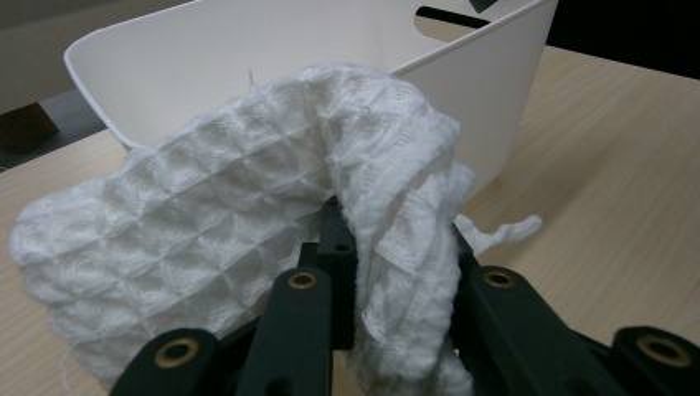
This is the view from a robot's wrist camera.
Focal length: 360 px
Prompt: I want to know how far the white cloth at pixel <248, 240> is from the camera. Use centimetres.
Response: 10.3 cm

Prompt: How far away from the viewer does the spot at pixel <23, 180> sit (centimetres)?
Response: 37.2 cm

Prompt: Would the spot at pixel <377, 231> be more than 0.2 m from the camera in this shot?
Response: no

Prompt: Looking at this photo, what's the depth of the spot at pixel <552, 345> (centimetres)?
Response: 5.5 cm

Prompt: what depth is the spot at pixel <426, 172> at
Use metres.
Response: 0.079 m

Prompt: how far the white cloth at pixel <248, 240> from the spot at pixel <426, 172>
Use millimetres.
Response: 55 mm

